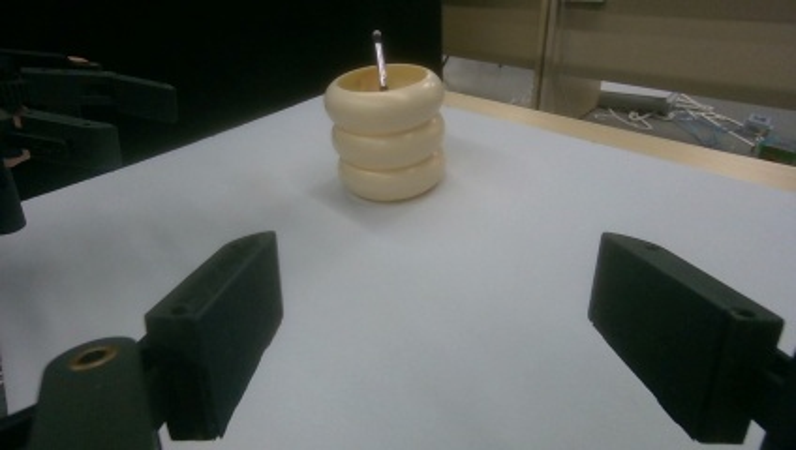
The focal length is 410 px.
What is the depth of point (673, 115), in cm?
208.7
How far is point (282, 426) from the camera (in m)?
0.208
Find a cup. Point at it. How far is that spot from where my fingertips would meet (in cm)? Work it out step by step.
Where the fingertips would meet: pixel (429, 256), depth ≈ 11.2 cm
Cup: pixel (387, 132), depth ≈ 32.6 cm
Ahead = object depth - fingertip depth = 32.6 - 11.2 = 21.4 cm
Right of the fingertips ≈ -1.6 cm
Down from the fingertips ≈ -8.4 cm
Distance = √(ahead² + right² + down²) = √(21.4² + (-1.6)² + (-8.4)²) = 23.0 cm
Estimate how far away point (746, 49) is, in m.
1.247
